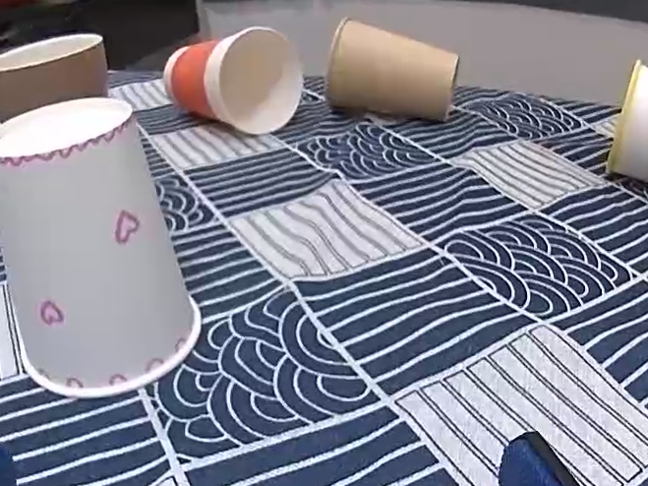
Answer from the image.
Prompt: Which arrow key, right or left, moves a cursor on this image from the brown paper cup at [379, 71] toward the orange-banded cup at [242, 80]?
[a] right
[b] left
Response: b

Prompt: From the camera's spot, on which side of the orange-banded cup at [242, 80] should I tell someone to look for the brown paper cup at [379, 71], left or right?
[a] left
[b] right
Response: b

